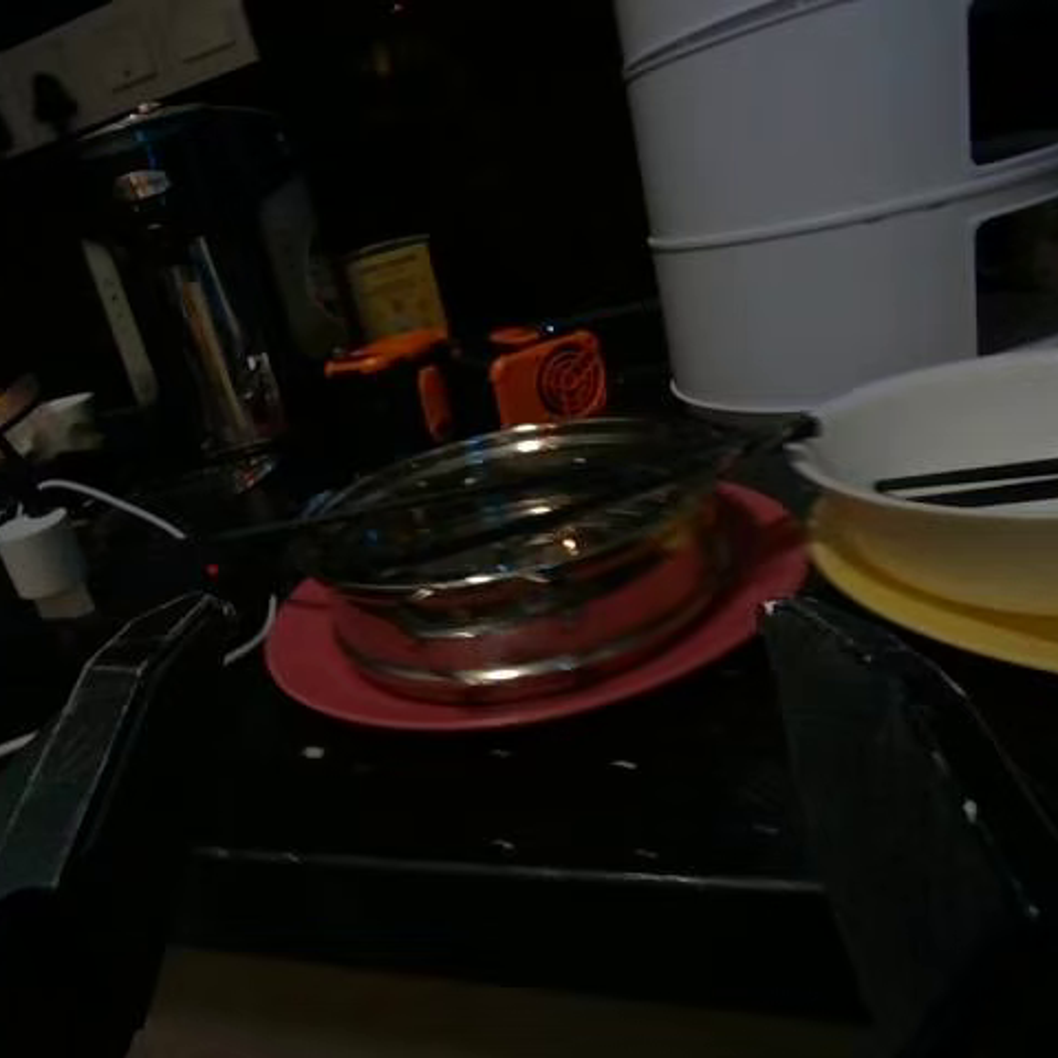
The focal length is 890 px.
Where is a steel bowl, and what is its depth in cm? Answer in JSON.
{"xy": [541, 611], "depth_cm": 28.0}
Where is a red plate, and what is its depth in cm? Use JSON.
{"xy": [309, 666], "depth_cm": 33.5}
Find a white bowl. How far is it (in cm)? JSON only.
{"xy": [1054, 556], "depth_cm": 24.0}
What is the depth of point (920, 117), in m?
0.43
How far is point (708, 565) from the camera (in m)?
0.31
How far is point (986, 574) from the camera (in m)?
0.26
